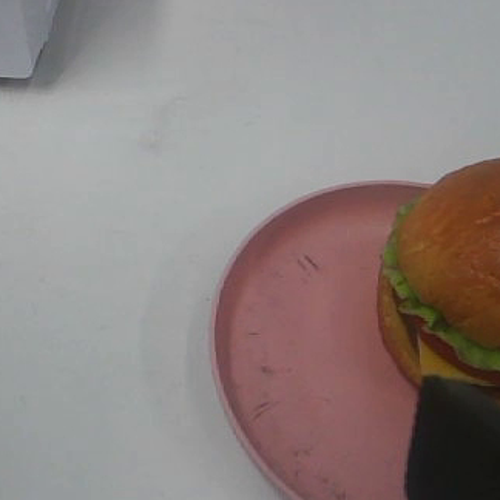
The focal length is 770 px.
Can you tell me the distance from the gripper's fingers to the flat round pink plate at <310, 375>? roughly 275 millimeters
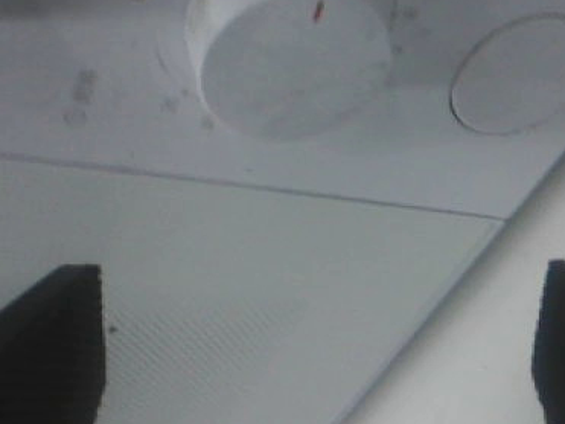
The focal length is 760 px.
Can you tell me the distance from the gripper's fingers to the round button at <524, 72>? roughly 86 millimeters
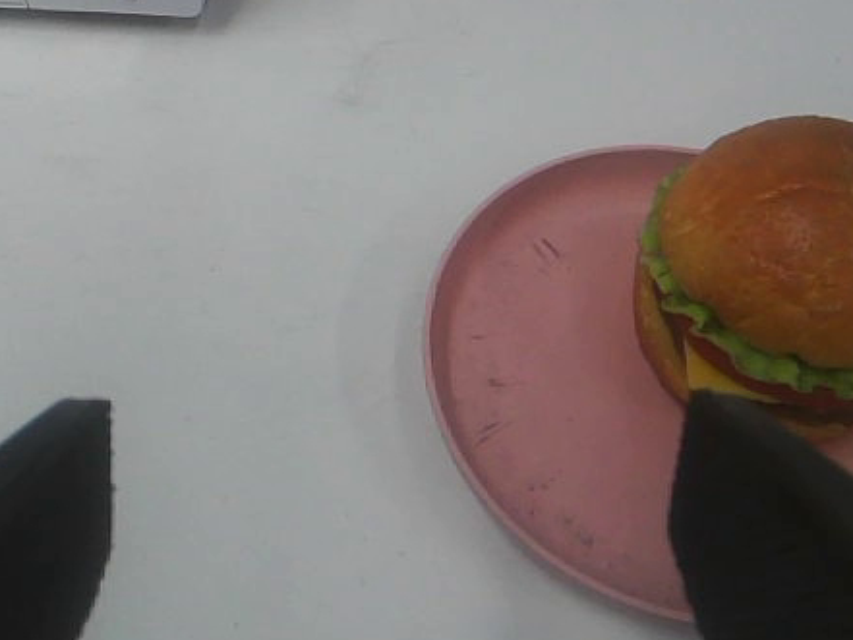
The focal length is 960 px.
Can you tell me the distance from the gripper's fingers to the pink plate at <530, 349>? roughly 282 millimeters
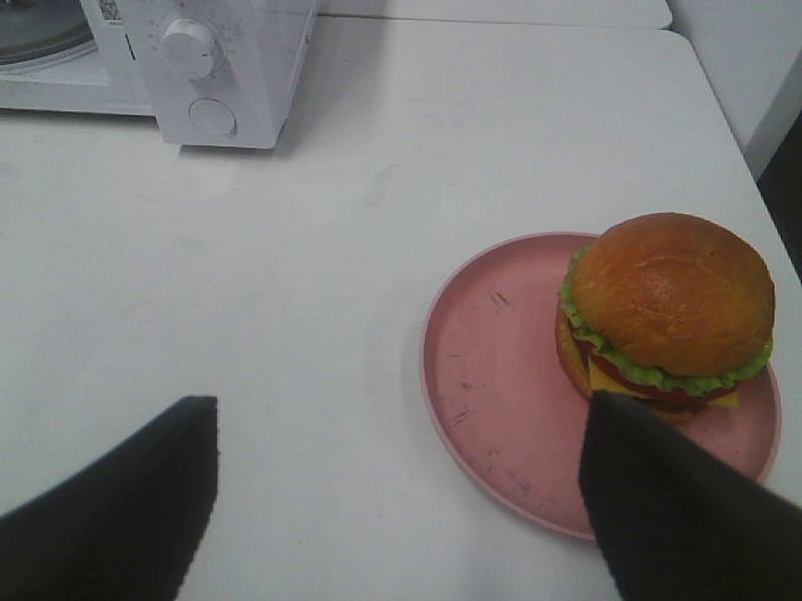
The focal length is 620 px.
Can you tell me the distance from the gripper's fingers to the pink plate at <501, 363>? roughly 284 millimeters
